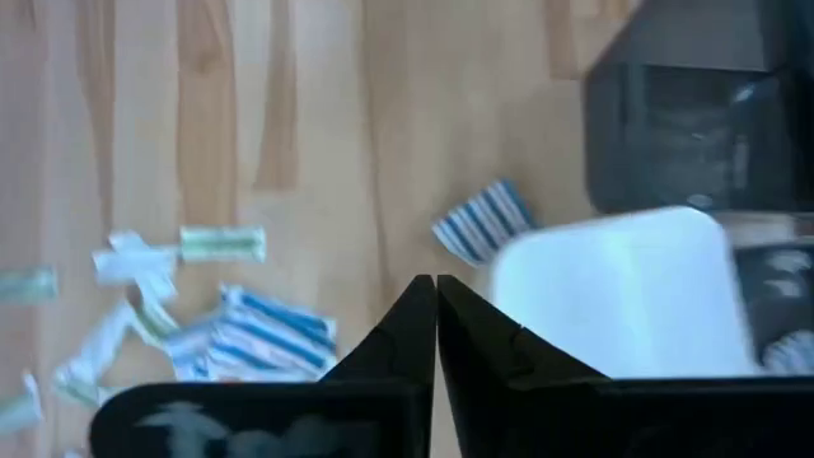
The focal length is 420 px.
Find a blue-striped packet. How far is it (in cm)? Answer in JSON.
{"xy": [478, 227], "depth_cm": 30.8}
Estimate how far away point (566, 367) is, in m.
0.06
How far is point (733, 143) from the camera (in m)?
0.33
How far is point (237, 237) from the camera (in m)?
0.29
